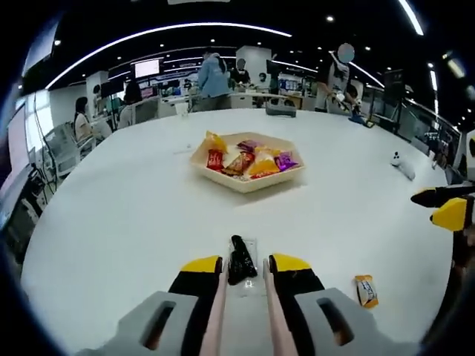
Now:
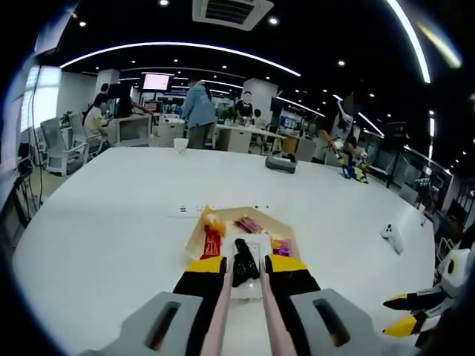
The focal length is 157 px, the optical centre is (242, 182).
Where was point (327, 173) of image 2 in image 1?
[329, 116]
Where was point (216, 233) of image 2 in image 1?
[218, 151]
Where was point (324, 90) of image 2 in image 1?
[319, 48]
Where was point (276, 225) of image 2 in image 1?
[277, 142]
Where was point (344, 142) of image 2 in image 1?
[343, 92]
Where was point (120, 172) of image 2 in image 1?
[129, 140]
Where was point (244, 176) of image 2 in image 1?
[245, 121]
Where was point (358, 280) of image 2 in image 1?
[372, 191]
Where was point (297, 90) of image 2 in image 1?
[291, 51]
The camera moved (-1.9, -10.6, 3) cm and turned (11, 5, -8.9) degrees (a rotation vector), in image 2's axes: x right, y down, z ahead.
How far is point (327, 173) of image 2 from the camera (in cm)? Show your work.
Match in image 1: (329, 116)
Lens distortion: too large to triangulate
Depth by eye ≈ 99.8 cm
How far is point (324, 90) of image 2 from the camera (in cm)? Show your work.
Match in image 1: (319, 48)
Lens distortion: too large to triangulate
Depth by eye ≈ 397.1 cm
